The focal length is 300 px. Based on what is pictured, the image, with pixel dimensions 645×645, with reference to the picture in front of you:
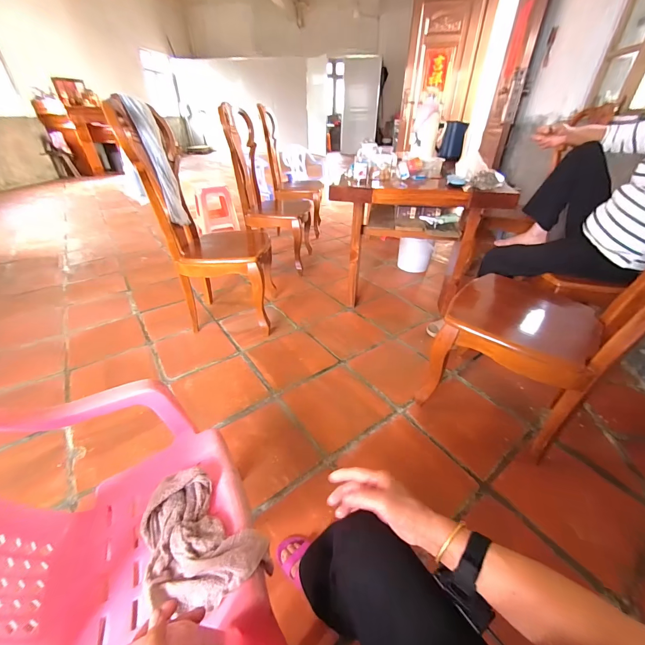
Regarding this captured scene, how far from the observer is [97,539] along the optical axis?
54.9 centimetres

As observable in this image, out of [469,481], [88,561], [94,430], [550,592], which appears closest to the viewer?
[550,592]

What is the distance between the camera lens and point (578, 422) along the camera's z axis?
1119mm

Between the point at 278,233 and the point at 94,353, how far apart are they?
178.3cm

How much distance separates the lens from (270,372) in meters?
1.300

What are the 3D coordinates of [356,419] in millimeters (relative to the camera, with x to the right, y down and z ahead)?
(124, 359, 1090)

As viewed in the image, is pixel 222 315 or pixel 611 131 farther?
pixel 222 315

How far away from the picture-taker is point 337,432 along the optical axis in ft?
3.486

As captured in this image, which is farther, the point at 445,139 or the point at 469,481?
the point at 445,139

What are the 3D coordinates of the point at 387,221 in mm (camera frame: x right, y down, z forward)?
(346, -540, 1578)

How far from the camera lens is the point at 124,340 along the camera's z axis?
1617 mm

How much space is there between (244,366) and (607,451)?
1406mm

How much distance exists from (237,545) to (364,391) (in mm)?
753

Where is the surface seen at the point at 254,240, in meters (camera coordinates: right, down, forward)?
(-0.513, -0.623, 2.238)

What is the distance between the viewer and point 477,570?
13.51 inches

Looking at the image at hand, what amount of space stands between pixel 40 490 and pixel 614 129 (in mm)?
2337

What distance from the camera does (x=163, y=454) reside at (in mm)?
671

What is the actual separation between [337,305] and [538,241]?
104.1 centimetres

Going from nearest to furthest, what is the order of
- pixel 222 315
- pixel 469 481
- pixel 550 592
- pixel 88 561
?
pixel 550 592 < pixel 88 561 < pixel 469 481 < pixel 222 315

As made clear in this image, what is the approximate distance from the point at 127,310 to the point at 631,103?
3118 mm

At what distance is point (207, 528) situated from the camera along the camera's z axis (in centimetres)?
52.7

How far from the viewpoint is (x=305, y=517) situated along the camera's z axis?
838mm

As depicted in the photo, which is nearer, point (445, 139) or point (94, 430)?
point (94, 430)
